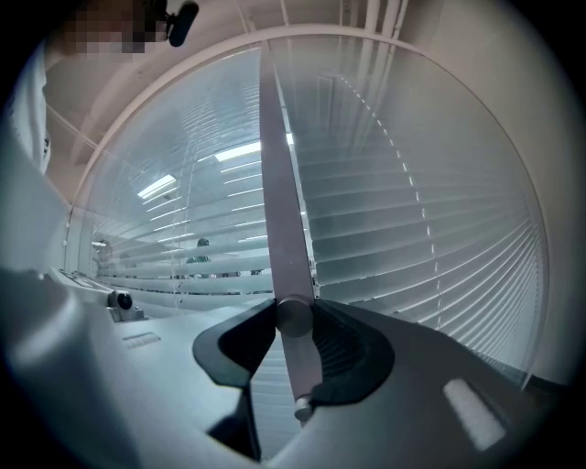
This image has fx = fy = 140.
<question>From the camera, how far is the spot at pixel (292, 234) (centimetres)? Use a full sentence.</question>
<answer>Relative to the camera, the spot at pixel (292, 234) sits at a depth of 11.2 cm.</answer>
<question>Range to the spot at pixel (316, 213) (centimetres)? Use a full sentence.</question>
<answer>The spot at pixel (316, 213) appears at a camera distance of 14.9 cm.</answer>
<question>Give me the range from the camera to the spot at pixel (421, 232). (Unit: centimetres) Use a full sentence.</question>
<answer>The estimated depth of the spot at pixel (421, 232) from the camera is 13.2 cm.</answer>
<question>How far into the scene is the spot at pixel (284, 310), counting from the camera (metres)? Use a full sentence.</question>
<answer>In this image, the depth of the spot at pixel (284, 310) is roughly 0.096 m.</answer>
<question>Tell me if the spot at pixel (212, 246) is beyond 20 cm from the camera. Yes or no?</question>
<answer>No</answer>
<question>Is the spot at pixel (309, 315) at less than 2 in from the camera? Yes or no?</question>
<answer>No</answer>
